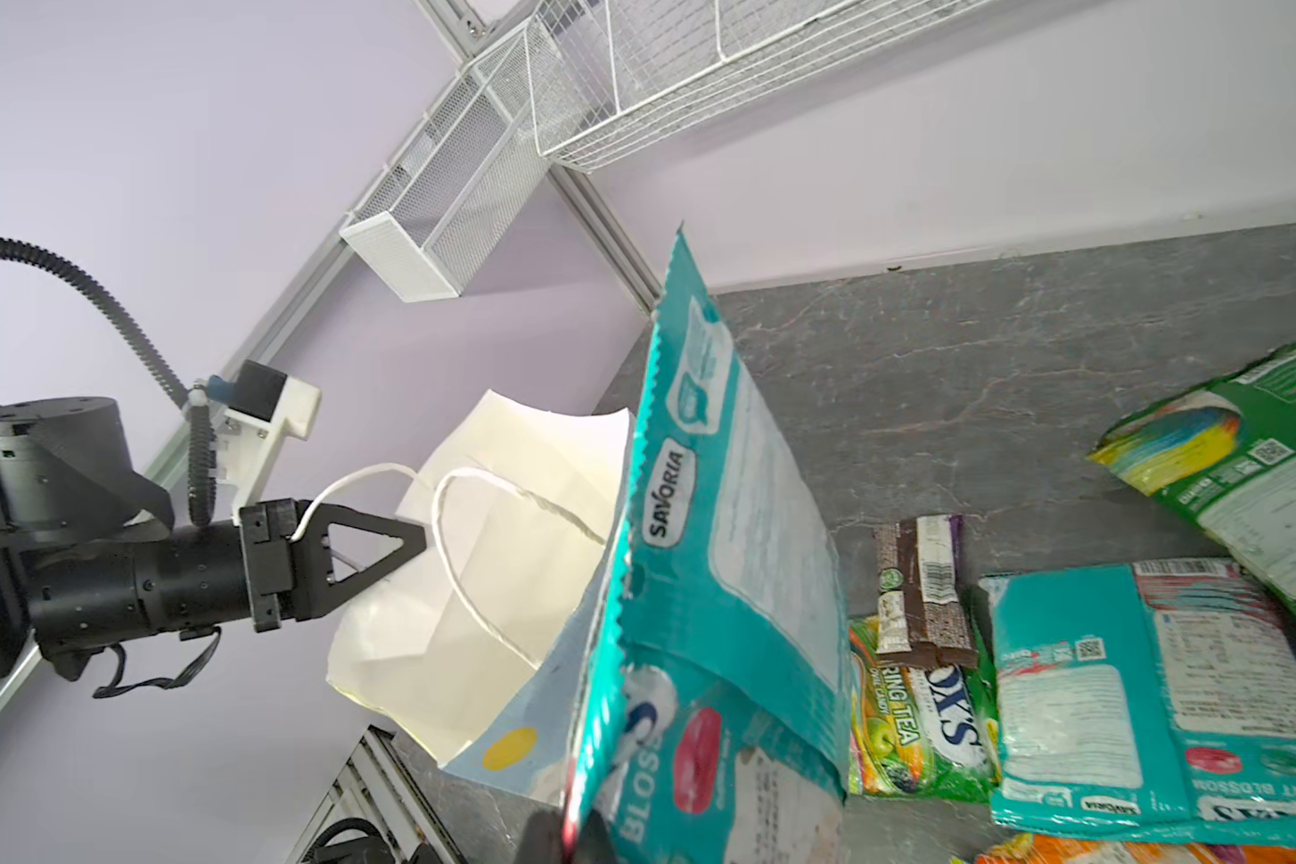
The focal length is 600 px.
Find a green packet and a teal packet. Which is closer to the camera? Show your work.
Green packet: pixel (1273, 456), depth: about 32.7 cm
Teal packet: pixel (1166, 738), depth: about 29.6 cm
Comparison: 29.6 < 32.7
Answer: teal packet
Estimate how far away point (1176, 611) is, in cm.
32.0
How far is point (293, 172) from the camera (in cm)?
65.5
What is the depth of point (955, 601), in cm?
40.3
